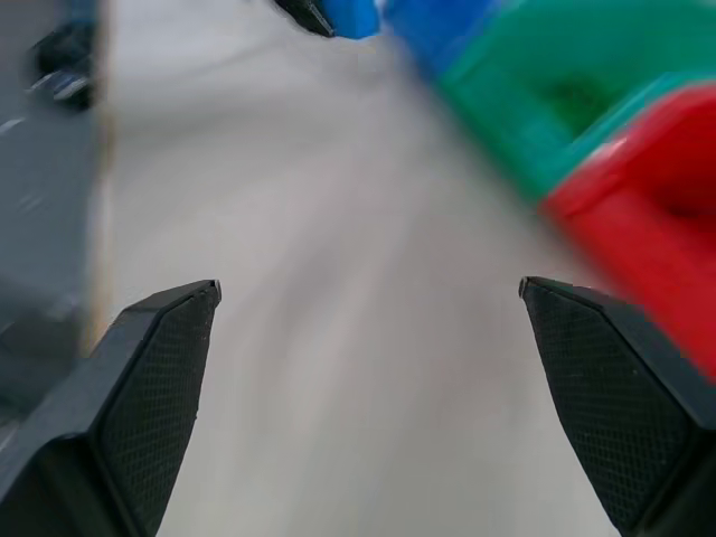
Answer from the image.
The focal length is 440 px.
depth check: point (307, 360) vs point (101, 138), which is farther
point (101, 138)

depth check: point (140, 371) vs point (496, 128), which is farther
point (496, 128)

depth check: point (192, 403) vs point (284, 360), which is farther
point (284, 360)

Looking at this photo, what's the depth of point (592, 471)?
7.4 cm

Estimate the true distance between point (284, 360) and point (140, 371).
12.8 cm

